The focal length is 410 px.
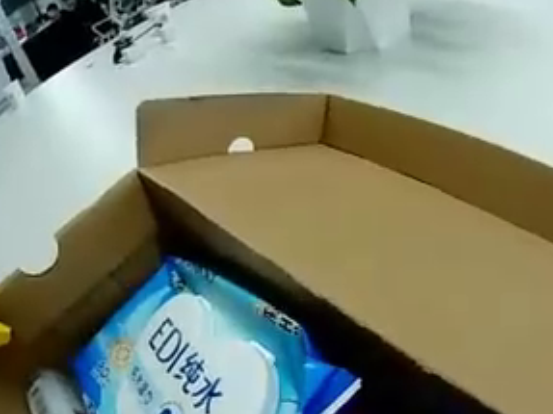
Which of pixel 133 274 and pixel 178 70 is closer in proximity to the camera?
pixel 133 274

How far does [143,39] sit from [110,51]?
0.725ft

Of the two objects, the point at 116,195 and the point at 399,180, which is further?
the point at 399,180

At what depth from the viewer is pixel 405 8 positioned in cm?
47.9

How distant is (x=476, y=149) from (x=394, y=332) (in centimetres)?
15.9

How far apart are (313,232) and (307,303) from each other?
0.040 metres

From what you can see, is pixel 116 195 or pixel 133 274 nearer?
pixel 116 195

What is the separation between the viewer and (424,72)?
41.2 centimetres

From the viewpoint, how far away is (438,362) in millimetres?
94

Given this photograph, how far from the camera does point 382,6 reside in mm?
453

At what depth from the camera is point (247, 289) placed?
174 millimetres

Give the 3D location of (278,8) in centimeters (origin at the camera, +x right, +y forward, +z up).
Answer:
(0.2, 82.3, 44.1)

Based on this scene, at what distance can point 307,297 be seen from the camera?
12.7 centimetres

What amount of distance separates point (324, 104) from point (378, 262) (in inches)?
7.43

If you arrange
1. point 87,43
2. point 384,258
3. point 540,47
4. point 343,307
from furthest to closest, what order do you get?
point 87,43, point 540,47, point 384,258, point 343,307

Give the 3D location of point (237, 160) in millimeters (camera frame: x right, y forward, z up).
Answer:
(-24, 248, 29)

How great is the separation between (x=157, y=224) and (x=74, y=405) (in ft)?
0.389

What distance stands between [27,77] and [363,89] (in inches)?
70.93

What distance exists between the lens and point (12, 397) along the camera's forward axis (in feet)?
0.596

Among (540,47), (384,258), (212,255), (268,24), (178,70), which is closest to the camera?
(384,258)

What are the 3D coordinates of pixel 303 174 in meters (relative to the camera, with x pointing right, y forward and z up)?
(0.016, 0.236, 0.019)

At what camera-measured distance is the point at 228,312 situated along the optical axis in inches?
6.39

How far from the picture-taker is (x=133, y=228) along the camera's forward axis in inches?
8.99
